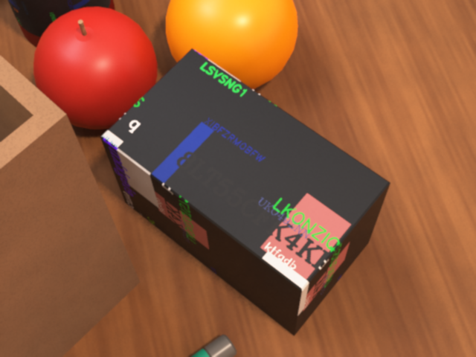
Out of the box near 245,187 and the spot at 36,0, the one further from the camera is the spot at 36,0.
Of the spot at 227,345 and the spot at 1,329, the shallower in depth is the spot at 1,329.
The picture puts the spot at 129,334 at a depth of 0.381 metres.
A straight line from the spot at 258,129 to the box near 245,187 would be 0.031 metres long.
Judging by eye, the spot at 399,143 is 0.427 metres from the camera.
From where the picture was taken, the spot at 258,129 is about 0.346 metres away.
